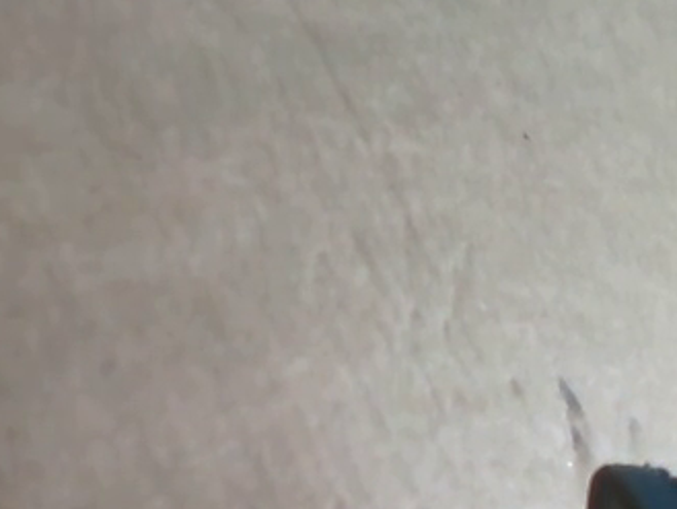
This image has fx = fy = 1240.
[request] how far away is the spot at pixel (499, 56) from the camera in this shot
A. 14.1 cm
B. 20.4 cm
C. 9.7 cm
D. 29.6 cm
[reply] B.
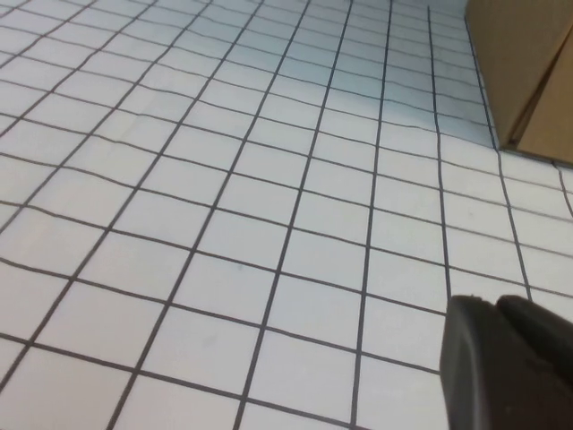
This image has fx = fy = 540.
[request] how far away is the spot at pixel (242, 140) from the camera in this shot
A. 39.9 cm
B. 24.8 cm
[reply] A.
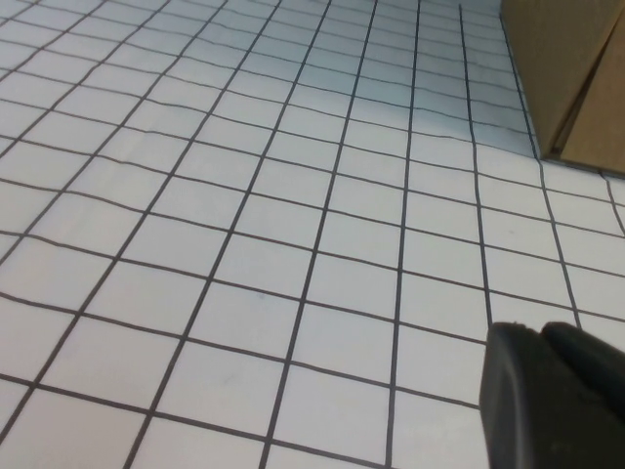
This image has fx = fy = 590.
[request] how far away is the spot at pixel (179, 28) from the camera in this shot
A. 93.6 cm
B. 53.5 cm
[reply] B.
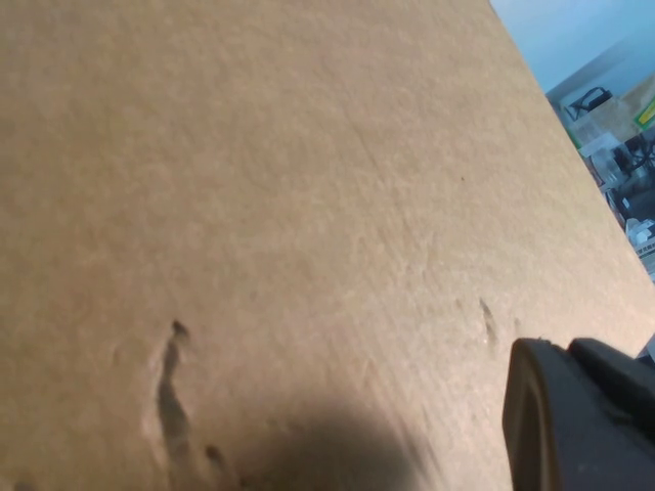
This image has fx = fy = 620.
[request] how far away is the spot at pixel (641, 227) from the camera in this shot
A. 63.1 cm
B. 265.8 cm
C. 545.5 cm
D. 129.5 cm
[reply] D.
